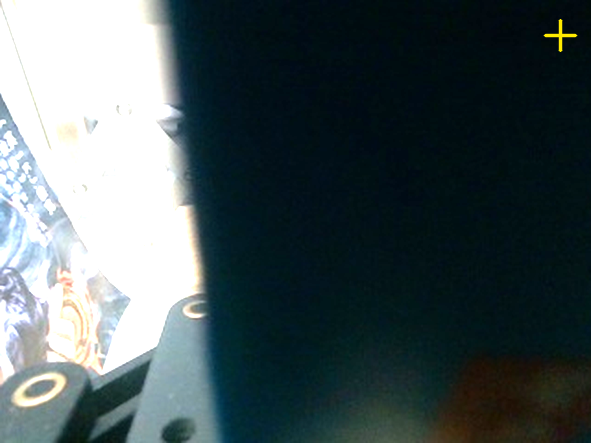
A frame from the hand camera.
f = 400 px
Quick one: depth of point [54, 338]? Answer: about 0.210 m
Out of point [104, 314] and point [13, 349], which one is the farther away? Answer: point [104, 314]
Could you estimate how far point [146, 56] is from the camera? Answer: about 1.269 m
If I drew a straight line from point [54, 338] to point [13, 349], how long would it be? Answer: about 0.033 m
